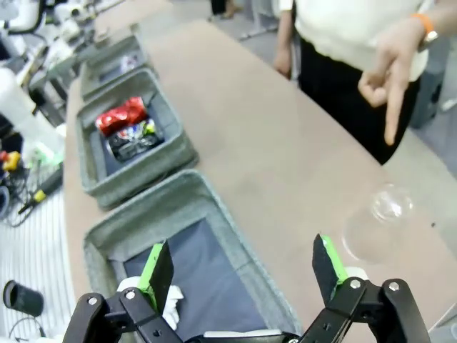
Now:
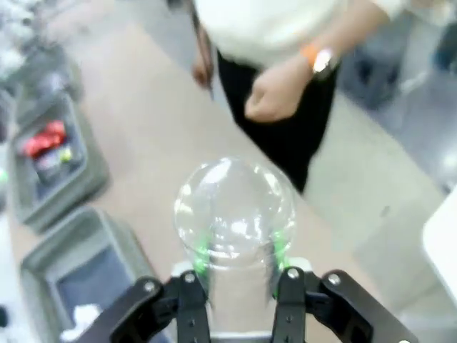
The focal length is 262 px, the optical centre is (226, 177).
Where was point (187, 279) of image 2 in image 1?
on the gripper
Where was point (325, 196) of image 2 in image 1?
hidden
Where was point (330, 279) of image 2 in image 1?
on the gripper
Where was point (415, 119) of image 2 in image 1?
out of view
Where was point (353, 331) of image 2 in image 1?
on the gripper
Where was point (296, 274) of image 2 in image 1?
on the gripper
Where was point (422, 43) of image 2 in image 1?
out of view
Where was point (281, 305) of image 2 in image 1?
on the gripper
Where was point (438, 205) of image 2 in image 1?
out of view
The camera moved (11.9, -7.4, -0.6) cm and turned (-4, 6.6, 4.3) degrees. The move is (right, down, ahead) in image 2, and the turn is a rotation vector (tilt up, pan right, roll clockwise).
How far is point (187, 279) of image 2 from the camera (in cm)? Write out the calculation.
Match in image 1: it moves with the camera, so can't triangulate
Depth: about 10.3 cm
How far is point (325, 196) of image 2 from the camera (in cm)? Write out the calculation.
Match in image 1: hidden, so can't triangulate
Depth: about 134.5 cm
